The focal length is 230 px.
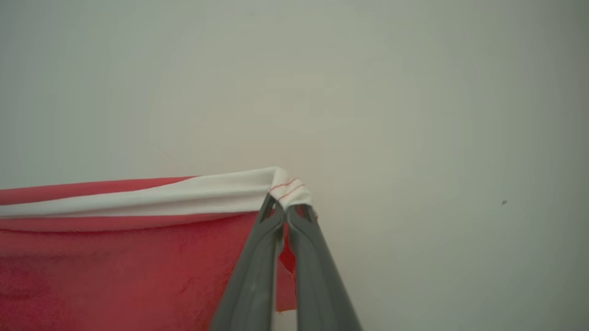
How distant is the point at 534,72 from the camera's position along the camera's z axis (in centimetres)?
25.4

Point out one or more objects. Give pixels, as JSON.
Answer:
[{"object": "garment", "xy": [115, 257]}]

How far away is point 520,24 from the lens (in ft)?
0.81

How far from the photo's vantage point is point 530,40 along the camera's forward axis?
250mm

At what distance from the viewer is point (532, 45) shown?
25.0 centimetres
